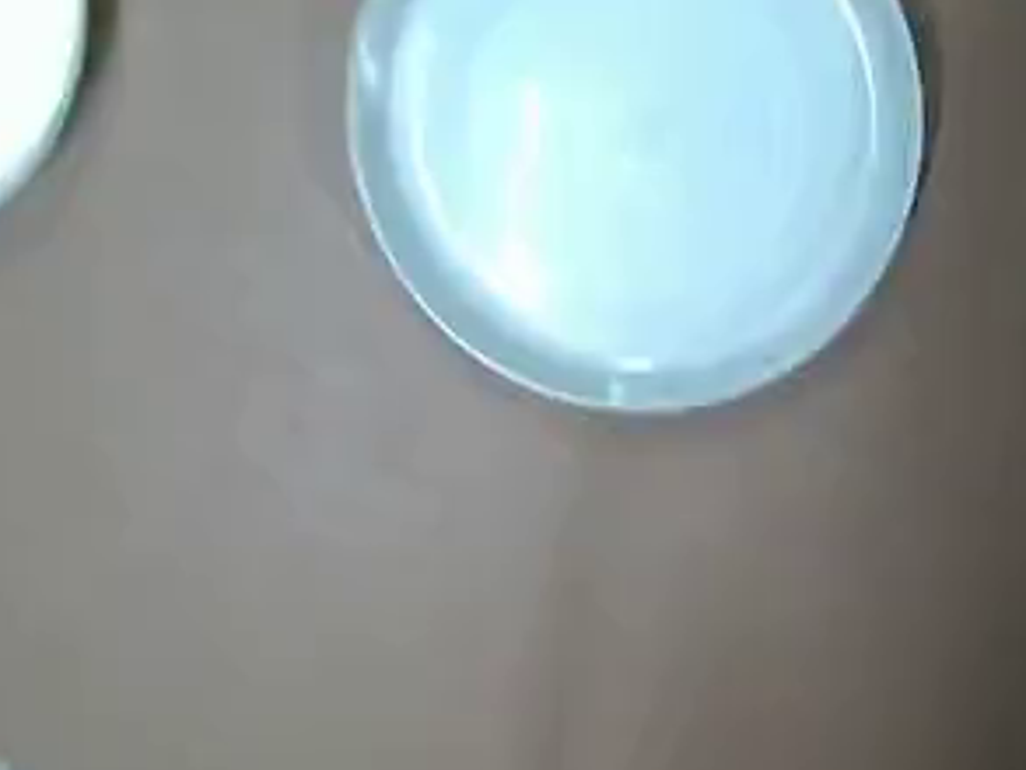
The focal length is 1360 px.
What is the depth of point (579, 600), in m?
0.523
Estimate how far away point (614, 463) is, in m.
0.501
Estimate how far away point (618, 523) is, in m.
0.510
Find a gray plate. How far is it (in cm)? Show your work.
Pixel: (639, 106)
Opposite edges: (348, 113), (926, 113)
Size in the image = 926 − 348 = 578 px
True size ≈ 18.9 cm
Depth = focal length × true size / size in the image = 1360 × 18.9 / 578 = 44.5 cm
